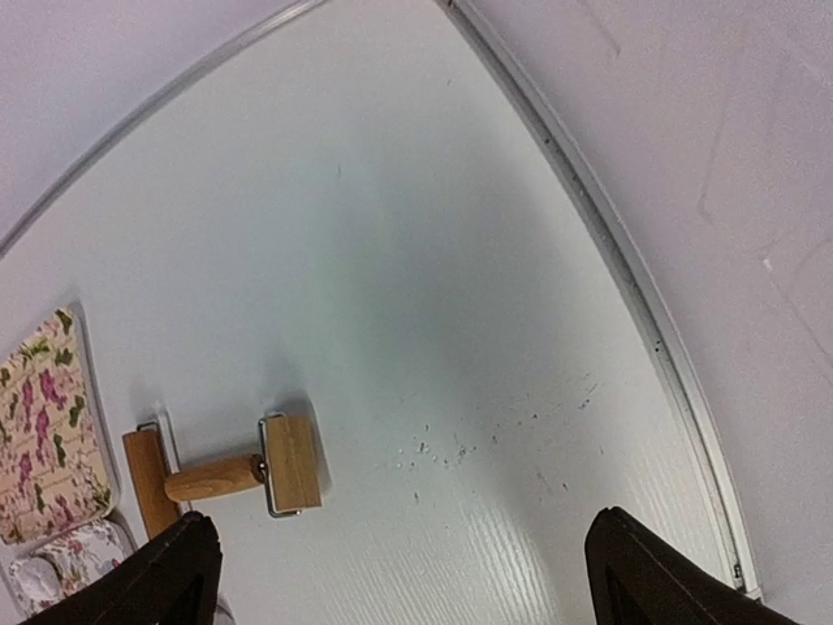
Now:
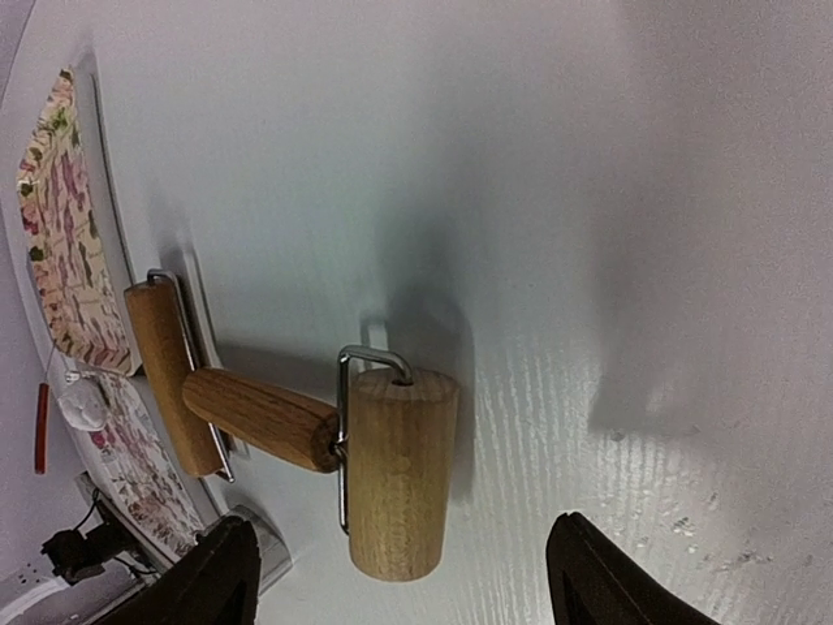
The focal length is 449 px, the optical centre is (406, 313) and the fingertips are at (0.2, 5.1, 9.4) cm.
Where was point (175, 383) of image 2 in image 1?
[155, 487]
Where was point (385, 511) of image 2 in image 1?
[288, 466]
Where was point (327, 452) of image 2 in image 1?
[257, 469]
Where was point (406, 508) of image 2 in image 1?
[297, 463]
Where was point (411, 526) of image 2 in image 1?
[301, 472]
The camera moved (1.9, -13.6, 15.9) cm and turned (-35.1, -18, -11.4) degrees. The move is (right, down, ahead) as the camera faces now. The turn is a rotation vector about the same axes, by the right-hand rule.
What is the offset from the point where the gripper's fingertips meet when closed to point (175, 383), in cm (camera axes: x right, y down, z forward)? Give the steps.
In image 1: (155, 487)
Lens distortion: too large to triangulate
Depth ≈ 19.5 cm
Right of the camera ≈ -11.2 cm
Down from the camera ≈ 3.4 cm
From the fingertips = (right, down, depth) − fingertips = (-11.2, 3.4, 19.5) − (0.2, 5.1, 9.4) = (-11.4, -1.7, 10.1) cm
If I closed now, would that point be between the fingertips? no
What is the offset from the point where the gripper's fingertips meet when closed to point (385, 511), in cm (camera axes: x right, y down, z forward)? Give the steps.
In image 1: (288, 466)
Lens distortion: small
With the camera's turn undone = (288, 466) rotated by (35.1, 18, 11.4) degrees = (436, 170)
Parallax in y = 170 − 511 = -341 px
Pixels from centre = 170 − 313 = -143 px
Depth = (focal length × move down − pixels from centre × move ahead) / parallax = (449 × (-13.6) − (-143) × 15.9) / (-341) = (-6106.4 − (-2273.7)) / (-341) = -3832.7 / (-341) = 11.2 cm
Right of the camera ≈ -0.6 cm
Down from the camera ≈ 5.3 cm
From the fingertips = (right, down, depth) − fingertips = (-0.6, 5.3, 11.2) − (0.2, 5.1, 9.4) = (-0.8, 0.2, 1.8) cm
If I closed now, would that point be between the fingertips? no
